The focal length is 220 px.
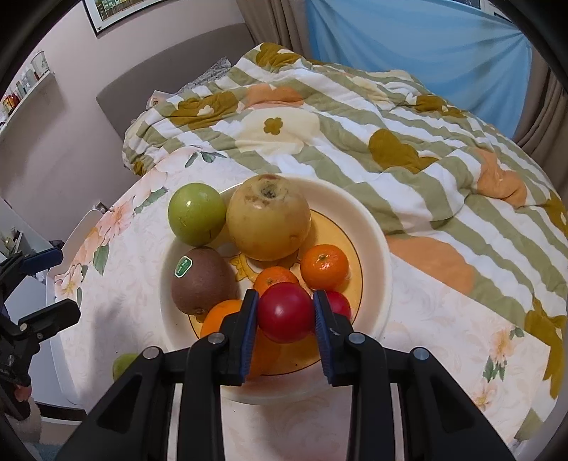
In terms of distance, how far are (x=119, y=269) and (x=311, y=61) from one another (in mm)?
1342

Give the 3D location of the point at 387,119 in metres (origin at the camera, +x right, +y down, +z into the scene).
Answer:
(0.352, -0.422, 0.604)

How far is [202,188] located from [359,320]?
0.164 meters

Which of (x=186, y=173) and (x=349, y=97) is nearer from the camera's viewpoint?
(x=186, y=173)

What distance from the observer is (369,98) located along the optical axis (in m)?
0.600

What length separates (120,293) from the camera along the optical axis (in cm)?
22.1

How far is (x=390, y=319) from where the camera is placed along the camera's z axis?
0.157 meters

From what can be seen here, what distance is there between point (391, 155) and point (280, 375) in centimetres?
51.6

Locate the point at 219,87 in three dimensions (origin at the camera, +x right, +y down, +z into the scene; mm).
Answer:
(-319, -754, 830)

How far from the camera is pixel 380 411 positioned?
43 millimetres

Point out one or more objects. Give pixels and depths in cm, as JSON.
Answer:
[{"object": "kiwi", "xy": [202, 280], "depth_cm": 15.6}, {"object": "crowded bowl", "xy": [376, 248], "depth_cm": 15.8}, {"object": "red fruit", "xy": [285, 312], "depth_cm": 10.4}]

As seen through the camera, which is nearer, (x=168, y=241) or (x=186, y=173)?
(x=168, y=241)

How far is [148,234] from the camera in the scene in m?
0.260

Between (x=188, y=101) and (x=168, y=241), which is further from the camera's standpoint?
(x=188, y=101)

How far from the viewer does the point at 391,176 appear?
403 millimetres

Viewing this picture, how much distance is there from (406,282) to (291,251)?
112 millimetres

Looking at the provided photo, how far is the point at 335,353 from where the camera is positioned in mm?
75

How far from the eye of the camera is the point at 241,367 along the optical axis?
0.223 feet
